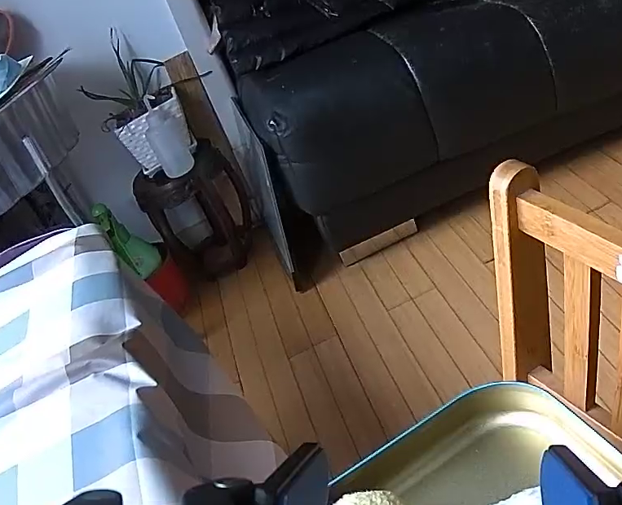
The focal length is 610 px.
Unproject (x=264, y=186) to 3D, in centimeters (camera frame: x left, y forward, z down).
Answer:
(8.5, 109.6, -11.8)

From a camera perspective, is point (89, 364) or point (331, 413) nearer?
point (89, 364)

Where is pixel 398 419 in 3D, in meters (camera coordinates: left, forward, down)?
(-0.120, 0.838, 0.237)

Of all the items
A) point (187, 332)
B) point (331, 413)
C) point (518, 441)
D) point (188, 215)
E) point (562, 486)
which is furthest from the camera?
point (188, 215)

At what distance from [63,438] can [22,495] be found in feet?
0.203

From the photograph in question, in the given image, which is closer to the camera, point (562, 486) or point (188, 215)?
point (562, 486)

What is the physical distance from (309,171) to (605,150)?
2.067ft

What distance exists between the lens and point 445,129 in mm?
998

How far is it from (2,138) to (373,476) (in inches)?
32.75

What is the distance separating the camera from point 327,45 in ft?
3.473

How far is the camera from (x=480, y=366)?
33.70 inches

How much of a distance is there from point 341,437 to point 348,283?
1.099 ft

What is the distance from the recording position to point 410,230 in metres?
1.142

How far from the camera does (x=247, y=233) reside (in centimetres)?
131.2

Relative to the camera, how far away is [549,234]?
34.9cm

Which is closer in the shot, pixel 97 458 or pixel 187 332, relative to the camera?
pixel 97 458

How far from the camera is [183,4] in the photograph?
113.1 cm

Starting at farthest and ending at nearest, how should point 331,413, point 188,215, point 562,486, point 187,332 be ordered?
point 188,215
point 331,413
point 187,332
point 562,486

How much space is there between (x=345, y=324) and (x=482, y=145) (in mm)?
399

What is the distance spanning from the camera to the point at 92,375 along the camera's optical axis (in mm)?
517

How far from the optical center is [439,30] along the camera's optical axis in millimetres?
986

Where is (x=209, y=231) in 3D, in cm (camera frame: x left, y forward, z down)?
(22.0, 130.0, -4.6)

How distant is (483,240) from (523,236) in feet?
2.319
